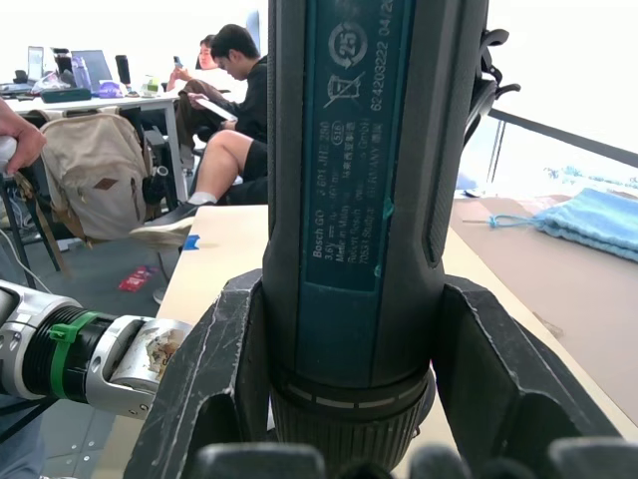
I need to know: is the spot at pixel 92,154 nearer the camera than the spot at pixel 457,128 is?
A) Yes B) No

B)

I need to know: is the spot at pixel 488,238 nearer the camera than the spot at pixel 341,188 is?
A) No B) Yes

A)

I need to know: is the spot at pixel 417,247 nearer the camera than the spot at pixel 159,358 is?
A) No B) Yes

B)

